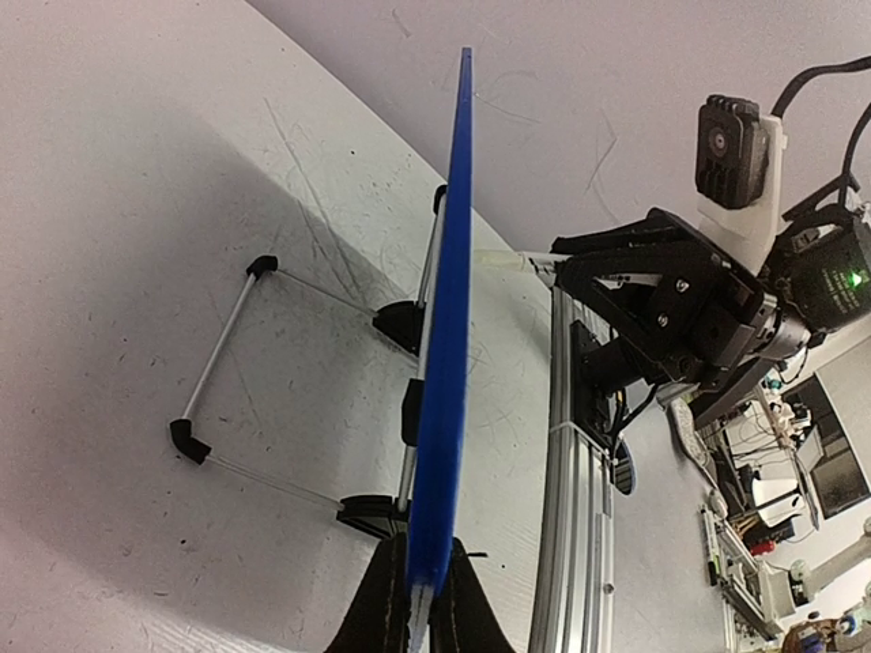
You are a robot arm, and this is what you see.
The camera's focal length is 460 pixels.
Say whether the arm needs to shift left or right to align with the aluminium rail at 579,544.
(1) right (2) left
1
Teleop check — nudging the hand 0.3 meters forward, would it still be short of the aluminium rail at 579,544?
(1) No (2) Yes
1
